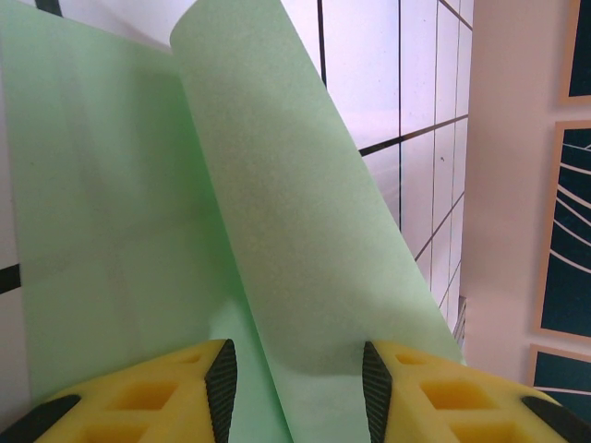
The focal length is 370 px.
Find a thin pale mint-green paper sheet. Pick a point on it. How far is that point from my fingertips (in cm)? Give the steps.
Where the fingertips would meet: pixel (299, 356), depth ~ 9.4 cm
Thin pale mint-green paper sheet: pixel (333, 281), depth ~ 8.7 cm
Forward = object depth - fingertip depth = 8.7 - 9.4 = -0.7 cm
Right of the fingertips ~ 0.8 cm
Down from the fingertips ~ -2.0 cm
Distance = sqrt(forward**2 + right**2 + down**2) = sqrt((-0.7)**2 + 0.8**2 + (-2.0)**2) = 2.3 cm
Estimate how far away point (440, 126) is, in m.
0.34
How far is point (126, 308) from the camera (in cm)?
8.0
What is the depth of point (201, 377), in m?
0.07
